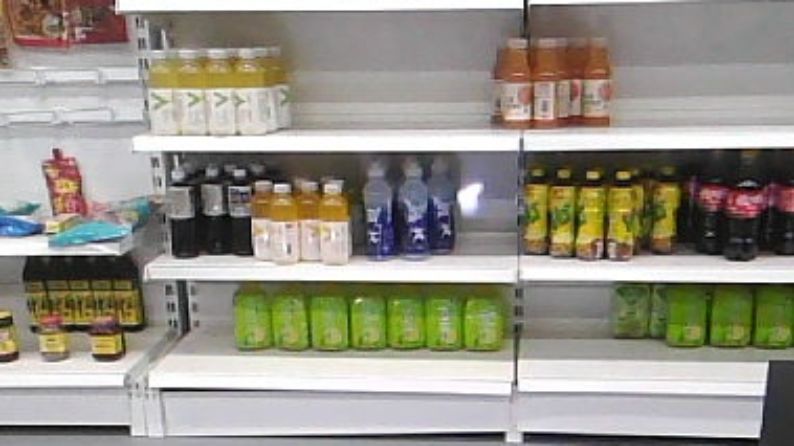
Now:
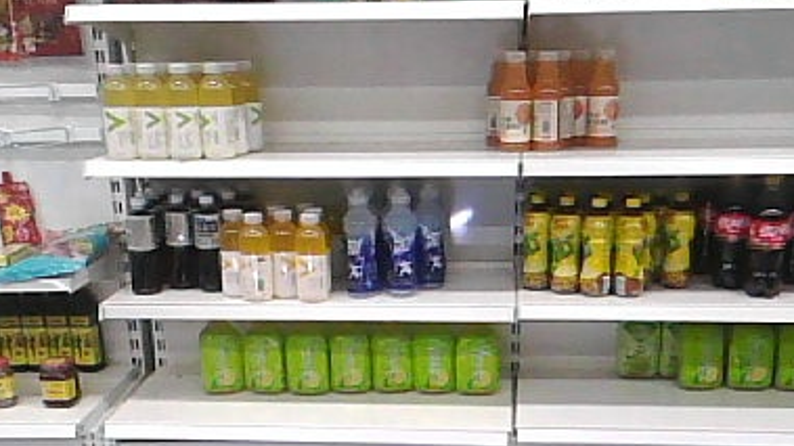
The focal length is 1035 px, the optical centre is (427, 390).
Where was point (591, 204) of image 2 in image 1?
[586, 176]
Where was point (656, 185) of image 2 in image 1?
[644, 159]
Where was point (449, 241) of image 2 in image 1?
[458, 212]
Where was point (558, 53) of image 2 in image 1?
[556, 40]
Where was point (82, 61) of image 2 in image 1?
[126, 48]
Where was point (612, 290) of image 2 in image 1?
[605, 254]
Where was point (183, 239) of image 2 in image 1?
[218, 209]
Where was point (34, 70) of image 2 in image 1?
[83, 55]
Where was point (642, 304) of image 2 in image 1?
[632, 267]
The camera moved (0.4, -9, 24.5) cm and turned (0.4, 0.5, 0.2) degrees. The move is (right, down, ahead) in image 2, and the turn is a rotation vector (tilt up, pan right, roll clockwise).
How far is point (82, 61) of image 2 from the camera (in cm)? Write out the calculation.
In image 1: (126, 48)
Lens distortion: small
Corrected for the turn = (126, 48) rotated by (-0.4, -0.5, -0.2) degrees = (116, 56)
Disparity in x = 116 - 82 = 34 px
Pixels from centre = 116 - 427 = -311 px
Depth = (focal length * move right - pixels from centre * move ahead) / disparity = (1035 * 0.4 - (-311) * 24.5) / 34 = (414 - (-7619.5)) / 34 = 8033.5 / 34 = 236.3 cm
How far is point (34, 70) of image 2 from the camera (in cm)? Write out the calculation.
In image 1: (83, 55)
Lens distortion: small
Corrected for the turn = (83, 55) rotated by (-0.4, -0.5, -0.2) degrees = (73, 63)
Disparity in x = 73 - 34 = 39 px
Pixels from centre = 73 - 427 = -354 px
Depth = (focal length * move right - pixels from centre * move ahead) / disparity = (1035 * 0.4 - (-354) * 24.5) / 39 = (414 - (-8673)) / 39 = 9087 / 39 = 233.0 cm
